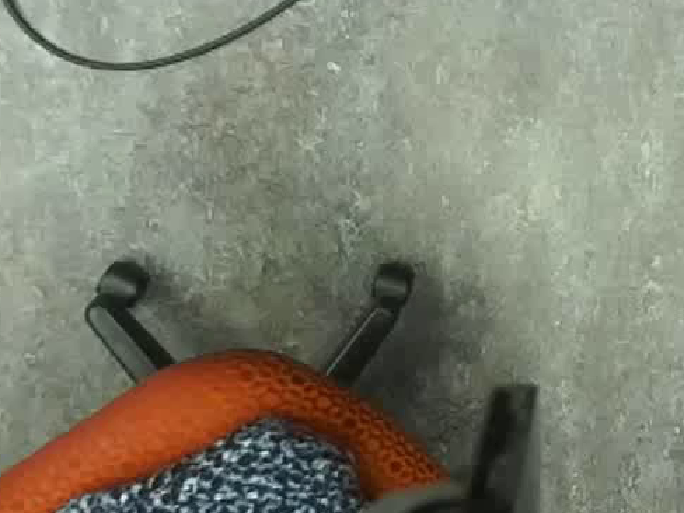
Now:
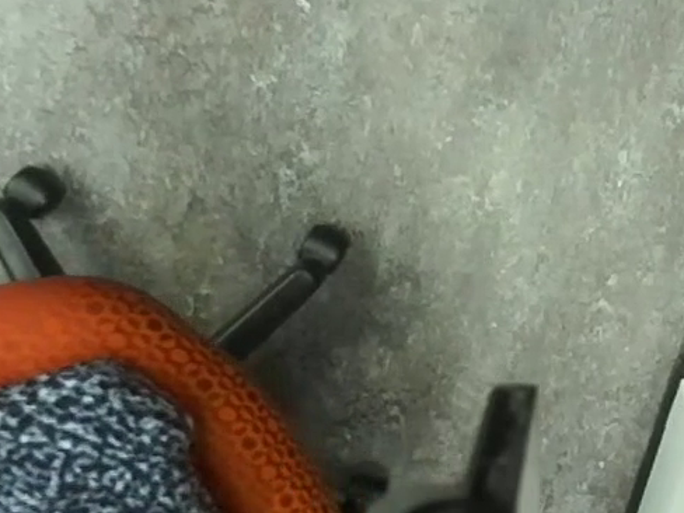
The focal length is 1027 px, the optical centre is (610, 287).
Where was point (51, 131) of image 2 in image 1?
[127, 226]
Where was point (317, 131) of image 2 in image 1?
[366, 179]
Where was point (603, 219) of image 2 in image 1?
[638, 207]
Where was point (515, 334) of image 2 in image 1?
[577, 327]
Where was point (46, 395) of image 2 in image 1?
[230, 457]
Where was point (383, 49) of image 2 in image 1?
[412, 94]
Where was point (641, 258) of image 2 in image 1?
[679, 237]
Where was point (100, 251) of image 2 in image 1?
[190, 326]
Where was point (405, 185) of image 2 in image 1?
[455, 213]
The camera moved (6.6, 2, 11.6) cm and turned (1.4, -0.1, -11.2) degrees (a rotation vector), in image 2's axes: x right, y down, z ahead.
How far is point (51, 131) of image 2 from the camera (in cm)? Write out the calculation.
In image 1: (127, 226)
Lens distortion: small
Without the rotation = (127, 226) rotated by (-1.4, 0.1, 11.2) degrees = (149, 159)
Shift in x = 149 - 51 = 98 px
Pixels from centre = 149 - 610 = -461 px
Depth = (focal length × move right - pixels from centre × move ahead) / shift = (1027 × 6.6 - (-461) × 11.6) / 98 = (6778.2 - (-5347.6)) / 98 = 12125.8 / 98 = 123.7 cm
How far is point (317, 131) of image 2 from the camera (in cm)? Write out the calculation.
In image 1: (366, 179)
Lens distortion: small
Without the rotation = (366, 179) rotated by (-1.4, 0.1, 11.2) degrees = (392, 159)
Shift in x = 392 - 317 = 75 px
Pixels from centre = 392 - 610 = -218 px
Depth = (focal length × move right - pixels from centre × move ahead) / shift = (1027 × 6.6 - (-218) × 11.6) / 75 = (6778.2 - (-2528.8)) / 75 = 9307 / 75 = 124.1 cm
